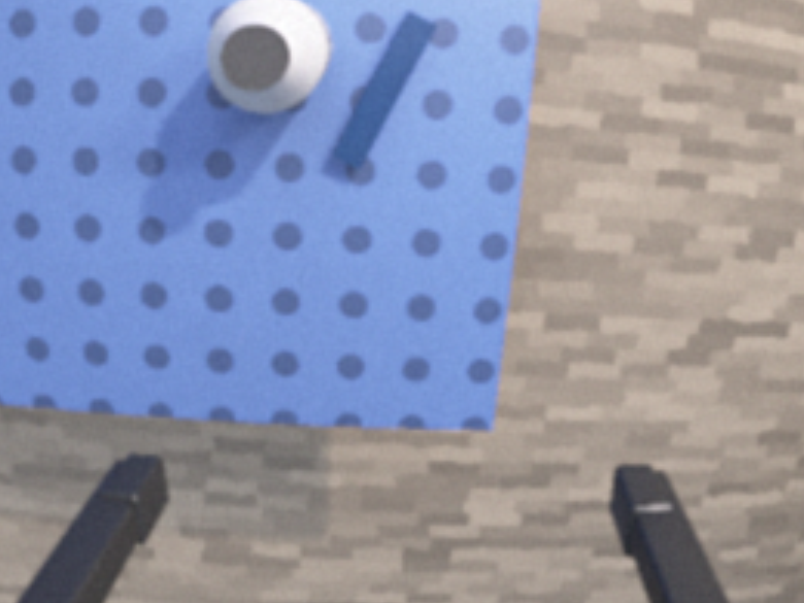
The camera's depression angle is 70°.
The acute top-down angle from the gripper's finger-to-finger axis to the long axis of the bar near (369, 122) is 62°.
